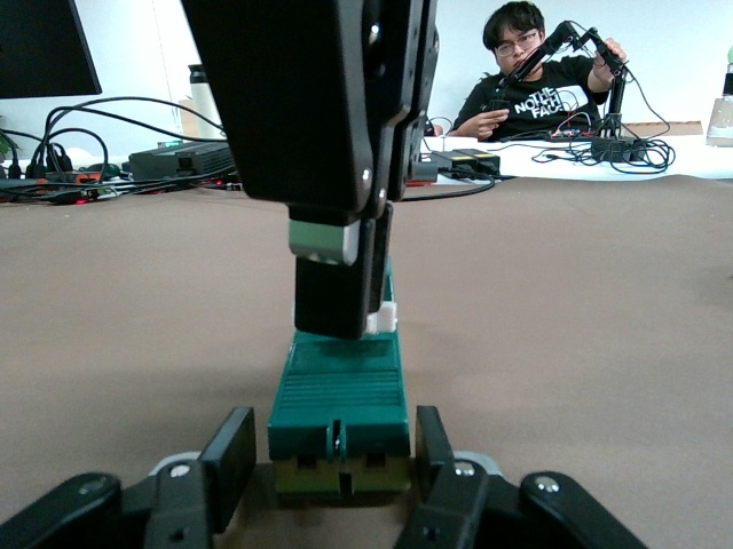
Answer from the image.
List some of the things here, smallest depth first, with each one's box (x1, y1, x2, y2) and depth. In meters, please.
black monitor: [0, 0, 102, 98], 0.698 m
white bottle: [189, 64, 224, 138], 0.957 m

